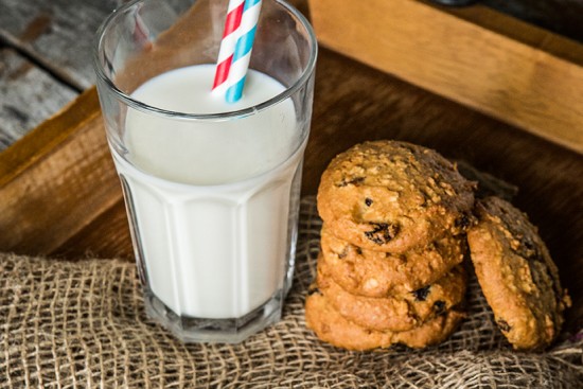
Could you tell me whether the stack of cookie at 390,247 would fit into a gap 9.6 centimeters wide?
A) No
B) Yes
B) Yes
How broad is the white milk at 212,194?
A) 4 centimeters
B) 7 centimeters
B) 7 centimeters
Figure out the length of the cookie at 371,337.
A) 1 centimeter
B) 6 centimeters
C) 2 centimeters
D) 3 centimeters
B) 6 centimeters
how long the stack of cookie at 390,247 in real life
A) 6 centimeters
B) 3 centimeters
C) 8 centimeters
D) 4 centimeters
C) 8 centimeters
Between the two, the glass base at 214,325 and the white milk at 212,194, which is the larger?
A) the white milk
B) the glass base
A) the white milk
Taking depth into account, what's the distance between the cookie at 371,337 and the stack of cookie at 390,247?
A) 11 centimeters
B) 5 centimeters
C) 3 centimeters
B) 5 centimeters
